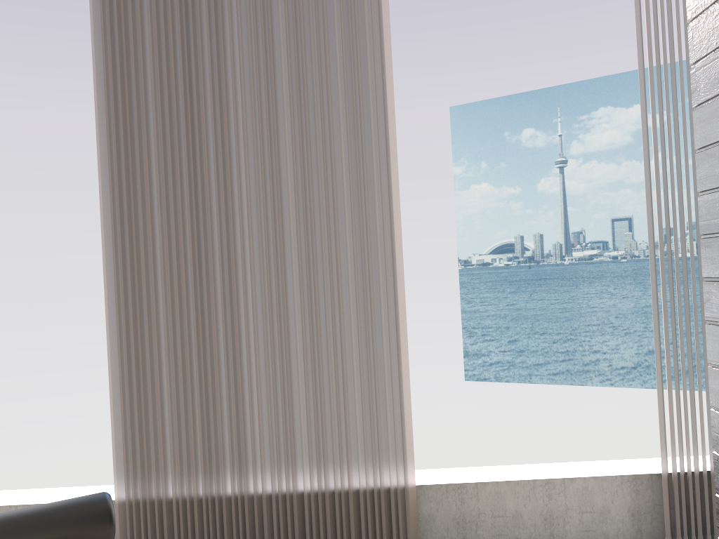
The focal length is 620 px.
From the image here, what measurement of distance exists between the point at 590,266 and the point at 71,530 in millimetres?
31120

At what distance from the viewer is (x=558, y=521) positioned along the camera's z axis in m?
2.38

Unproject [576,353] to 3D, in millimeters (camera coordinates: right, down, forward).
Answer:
(10532, 4079, 30274)

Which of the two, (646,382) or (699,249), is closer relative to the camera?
(699,249)

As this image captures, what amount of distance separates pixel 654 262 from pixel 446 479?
1141mm

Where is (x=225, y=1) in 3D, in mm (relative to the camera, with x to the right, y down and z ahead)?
(-507, -1014, 2350)

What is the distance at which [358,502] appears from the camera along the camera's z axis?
2.34 meters

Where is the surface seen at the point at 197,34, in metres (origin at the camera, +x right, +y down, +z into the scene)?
(-0.61, -0.89, 2.36)

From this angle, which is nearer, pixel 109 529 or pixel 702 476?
pixel 109 529

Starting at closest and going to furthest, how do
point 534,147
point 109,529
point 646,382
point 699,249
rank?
1. point 109,529
2. point 699,249
3. point 646,382
4. point 534,147

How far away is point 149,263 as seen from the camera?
7.70ft

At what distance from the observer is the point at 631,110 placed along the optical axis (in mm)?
28774

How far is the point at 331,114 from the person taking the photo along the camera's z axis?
232 centimetres

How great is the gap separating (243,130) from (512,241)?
30591mm

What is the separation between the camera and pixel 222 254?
7.65ft

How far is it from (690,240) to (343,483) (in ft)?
5.14

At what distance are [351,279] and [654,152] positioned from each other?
1217 mm

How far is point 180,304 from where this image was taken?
2.33 metres

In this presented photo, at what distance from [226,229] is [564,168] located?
30.3 metres

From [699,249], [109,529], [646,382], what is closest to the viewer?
[109,529]

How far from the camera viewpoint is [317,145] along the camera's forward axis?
2320 millimetres

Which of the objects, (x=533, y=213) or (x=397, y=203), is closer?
(x=397, y=203)

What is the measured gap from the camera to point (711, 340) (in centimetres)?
181
